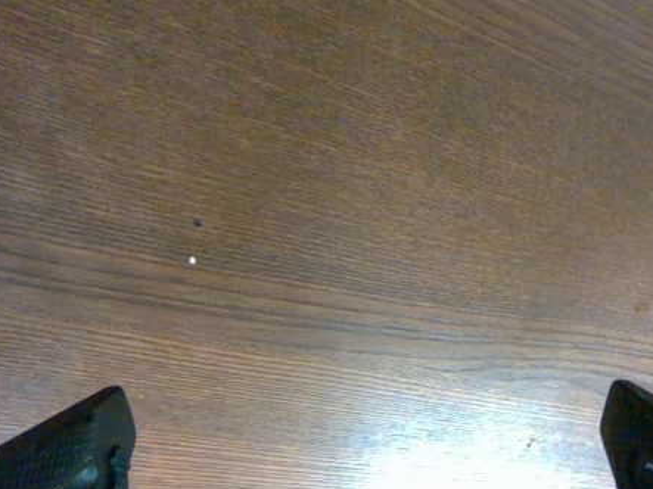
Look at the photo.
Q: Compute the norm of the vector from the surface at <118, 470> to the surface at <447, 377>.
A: 194 mm
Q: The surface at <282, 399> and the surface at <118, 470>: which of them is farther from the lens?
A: the surface at <282, 399>
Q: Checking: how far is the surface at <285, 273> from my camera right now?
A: 229 mm
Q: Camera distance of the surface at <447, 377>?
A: 255 mm
